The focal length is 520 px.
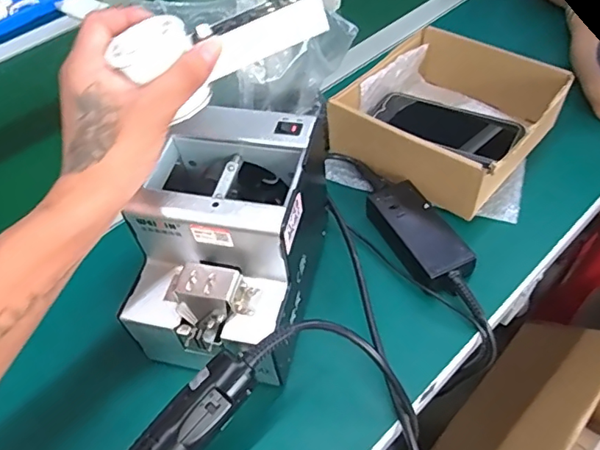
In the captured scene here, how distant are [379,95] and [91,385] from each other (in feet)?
1.433

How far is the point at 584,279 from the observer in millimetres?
997

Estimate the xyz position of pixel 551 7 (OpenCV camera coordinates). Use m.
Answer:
(0.389, -0.336, 0.796)

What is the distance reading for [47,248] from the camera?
317mm

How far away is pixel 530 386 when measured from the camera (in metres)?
0.790

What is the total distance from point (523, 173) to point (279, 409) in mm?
363

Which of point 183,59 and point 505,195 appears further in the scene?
point 505,195

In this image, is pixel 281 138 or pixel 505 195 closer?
pixel 281 138

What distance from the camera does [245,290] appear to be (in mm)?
389

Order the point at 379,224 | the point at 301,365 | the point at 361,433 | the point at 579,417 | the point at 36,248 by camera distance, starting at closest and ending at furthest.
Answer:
the point at 36,248 < the point at 361,433 < the point at 301,365 < the point at 379,224 < the point at 579,417

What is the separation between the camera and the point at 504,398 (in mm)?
799

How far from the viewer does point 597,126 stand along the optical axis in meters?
0.601

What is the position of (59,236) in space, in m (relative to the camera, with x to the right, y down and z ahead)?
(-0.149, 0.007, 0.319)

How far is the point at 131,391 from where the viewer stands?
0.443 metres

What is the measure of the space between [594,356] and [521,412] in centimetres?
13.7

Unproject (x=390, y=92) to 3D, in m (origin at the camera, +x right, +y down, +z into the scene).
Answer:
(0.113, -0.165, 0.640)

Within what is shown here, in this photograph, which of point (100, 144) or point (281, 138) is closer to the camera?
point (100, 144)

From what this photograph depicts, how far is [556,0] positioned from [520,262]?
480 millimetres

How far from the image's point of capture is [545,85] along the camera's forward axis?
1.960 ft

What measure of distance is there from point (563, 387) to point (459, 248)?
42.2 centimetres

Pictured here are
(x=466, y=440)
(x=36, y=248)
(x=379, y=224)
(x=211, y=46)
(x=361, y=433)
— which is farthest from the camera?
(x=466, y=440)

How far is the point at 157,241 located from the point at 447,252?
0.835 feet

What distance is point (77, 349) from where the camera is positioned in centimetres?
46.7
